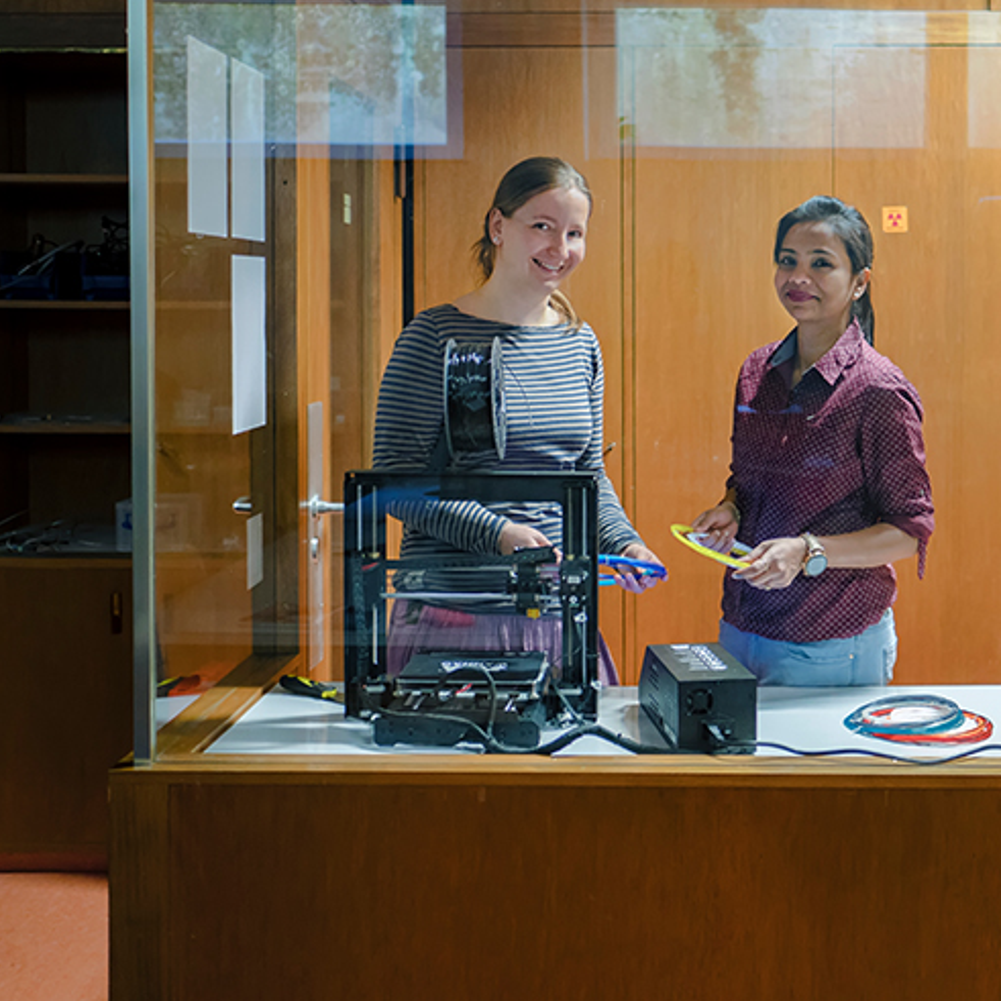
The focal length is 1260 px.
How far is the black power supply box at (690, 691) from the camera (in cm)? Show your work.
Endpoints: (638, 698), (757, 698)
Real size ~ 16.6 cm
Apparent size = 757 - 638 = 119 px
Distance from the camera = focal length * real size / apparent size = 1260 * 16.6 / 119 = 175.8 cm
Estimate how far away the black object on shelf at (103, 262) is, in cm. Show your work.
Endpoints: (105, 215), (105, 300)
Real size ~ 21.1 cm
Apparent size = 300 - 215 = 85 px
Distance from the camera = focal length * real size / apparent size = 1260 * 21.1 / 85 = 312.8 cm
